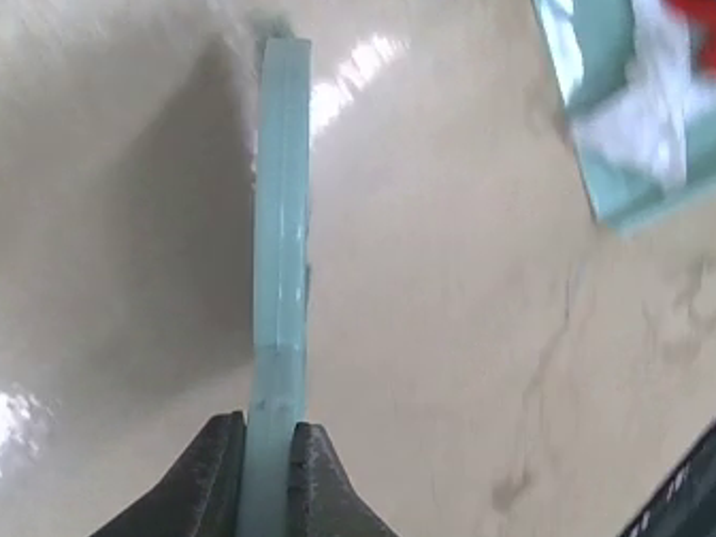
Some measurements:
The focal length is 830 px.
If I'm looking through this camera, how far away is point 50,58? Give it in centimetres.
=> 24.0 centimetres
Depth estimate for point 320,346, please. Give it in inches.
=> 11.8 inches
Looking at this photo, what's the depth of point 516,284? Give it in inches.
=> 13.2 inches
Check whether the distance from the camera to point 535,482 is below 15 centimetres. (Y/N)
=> N
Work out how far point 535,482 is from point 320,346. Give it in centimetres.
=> 12.7 centimetres
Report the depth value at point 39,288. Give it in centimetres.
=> 25.1 centimetres
